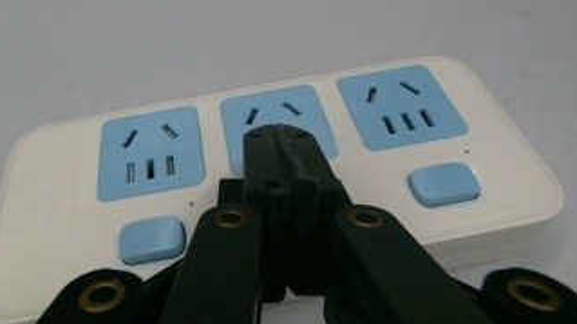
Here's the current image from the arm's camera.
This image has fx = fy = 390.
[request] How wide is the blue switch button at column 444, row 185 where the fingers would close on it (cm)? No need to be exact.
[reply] About 1 centimetre
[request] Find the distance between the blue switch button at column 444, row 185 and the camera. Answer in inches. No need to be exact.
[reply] About 4 inches
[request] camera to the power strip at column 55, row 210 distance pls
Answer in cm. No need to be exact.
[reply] About 12 centimetres
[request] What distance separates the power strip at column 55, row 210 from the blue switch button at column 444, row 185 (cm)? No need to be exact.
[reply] About 12 centimetres
